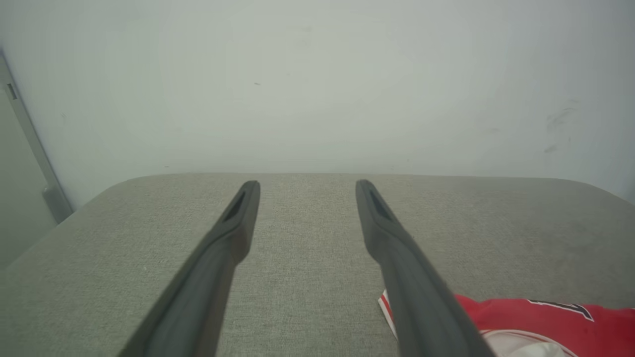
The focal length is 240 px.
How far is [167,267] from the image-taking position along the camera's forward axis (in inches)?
10.99

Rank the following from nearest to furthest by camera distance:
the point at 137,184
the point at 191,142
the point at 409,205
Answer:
the point at 409,205, the point at 137,184, the point at 191,142

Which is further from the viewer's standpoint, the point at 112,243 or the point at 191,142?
the point at 191,142

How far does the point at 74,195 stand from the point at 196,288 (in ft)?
3.202

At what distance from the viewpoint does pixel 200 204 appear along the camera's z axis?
0.396m

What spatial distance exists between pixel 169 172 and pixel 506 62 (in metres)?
0.942

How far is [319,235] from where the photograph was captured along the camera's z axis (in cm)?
33.3

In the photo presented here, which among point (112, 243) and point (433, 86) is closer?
point (112, 243)

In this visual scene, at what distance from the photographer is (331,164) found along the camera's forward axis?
68.7 centimetres

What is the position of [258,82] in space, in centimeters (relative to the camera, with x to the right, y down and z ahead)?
(-13.8, -21.1, 58.4)

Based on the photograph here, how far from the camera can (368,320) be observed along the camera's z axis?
0.234m

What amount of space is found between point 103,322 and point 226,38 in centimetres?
54.6

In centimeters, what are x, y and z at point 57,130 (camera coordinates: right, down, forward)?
(-70.1, -10.8, 62.7)

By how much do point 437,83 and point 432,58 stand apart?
6.2cm

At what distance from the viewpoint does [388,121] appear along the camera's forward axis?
0.640 metres

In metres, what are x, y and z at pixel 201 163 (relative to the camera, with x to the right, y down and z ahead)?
(-0.320, -0.018, 0.677)

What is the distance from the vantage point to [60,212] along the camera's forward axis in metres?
0.712

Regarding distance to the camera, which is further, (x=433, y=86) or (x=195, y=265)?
(x=433, y=86)

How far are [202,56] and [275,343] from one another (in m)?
0.585

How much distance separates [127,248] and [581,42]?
104.4cm

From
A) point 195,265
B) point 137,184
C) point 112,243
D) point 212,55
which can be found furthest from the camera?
point 212,55

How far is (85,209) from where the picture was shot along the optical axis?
39.7cm

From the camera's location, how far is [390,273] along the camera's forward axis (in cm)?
7.0
